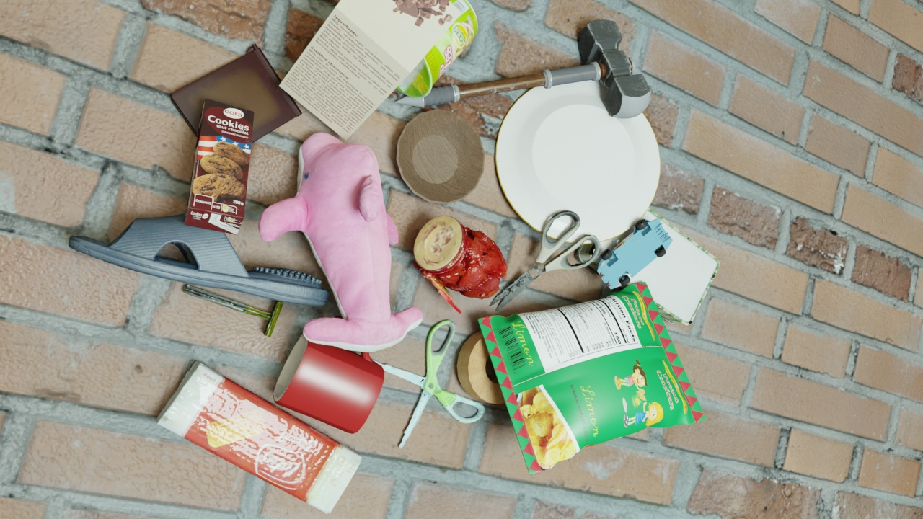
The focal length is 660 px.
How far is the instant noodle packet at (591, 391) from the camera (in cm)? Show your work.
Edges: (502, 397), (673, 343)
Real size across the line of sight ~ 22.6 cm
Size in the image = sqrt((673 - 502)**2 + (397 - 343)**2) = 179 px
Distance from the camera = focal length * real size / size in the image = 660 * 22.6 / 179 = 83.3 cm
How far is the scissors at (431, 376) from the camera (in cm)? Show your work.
Edges: (438, 321), (475, 422)
Real size across the line of sight ~ 13.6 cm
Size in the image = sqrt((475 - 438)**2 + (422 - 321)**2) = 108 px
Distance from the camera = focal length * real size / size in the image = 660 * 13.6 / 108 = 83.1 cm
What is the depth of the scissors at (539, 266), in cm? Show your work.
Edges: (490, 304), (601, 248)
Real size across the line of sight ~ 16.3 cm
Size in the image = sqrt((601 - 490)**2 + (304 - 248)**2) = 124 px
Distance from the camera = focal length * real size / size in the image = 660 * 16.3 / 124 = 86.8 cm
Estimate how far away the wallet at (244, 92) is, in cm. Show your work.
Edges: (192, 131), (280, 79)
Real size across the line of sight ~ 11.6 cm
Size in the image = sqrt((280 - 192)**2 + (131 - 79)**2) = 102 px
Distance from the camera = focal length * real size / size in the image = 660 * 11.6 / 102 = 75.1 cm
